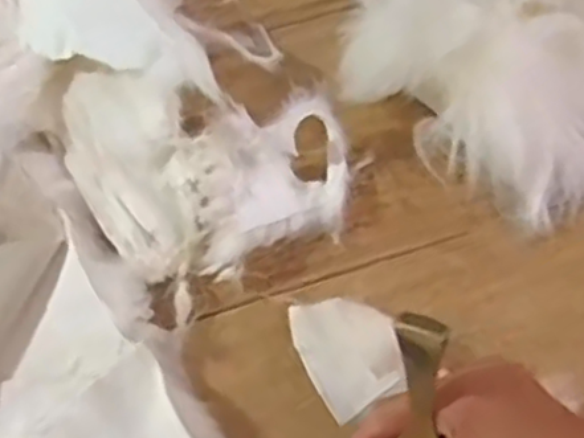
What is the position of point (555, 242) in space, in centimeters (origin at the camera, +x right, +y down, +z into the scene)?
(15.5, 1.4, 48.2)

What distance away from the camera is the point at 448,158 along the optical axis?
49.3 cm

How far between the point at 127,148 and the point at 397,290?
0.187 m

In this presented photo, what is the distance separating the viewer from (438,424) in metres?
0.375

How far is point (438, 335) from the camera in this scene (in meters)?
0.344

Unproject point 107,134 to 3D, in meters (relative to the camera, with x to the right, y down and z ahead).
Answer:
(-0.110, -0.051, 0.536)

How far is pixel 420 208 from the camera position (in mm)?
498

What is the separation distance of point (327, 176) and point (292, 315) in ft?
0.288

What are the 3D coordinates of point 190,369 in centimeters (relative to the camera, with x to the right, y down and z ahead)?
(-5.5, 8.5, 48.0)

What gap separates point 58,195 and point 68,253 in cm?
4.4

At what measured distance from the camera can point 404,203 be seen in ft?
1.648

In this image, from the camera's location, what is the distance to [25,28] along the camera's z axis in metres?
0.552

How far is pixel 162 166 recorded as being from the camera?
1.739ft

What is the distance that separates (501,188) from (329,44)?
0.502ft

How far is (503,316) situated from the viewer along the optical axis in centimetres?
47.9

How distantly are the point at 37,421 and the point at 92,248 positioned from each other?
10.0 centimetres

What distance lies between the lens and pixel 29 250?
19.61 inches
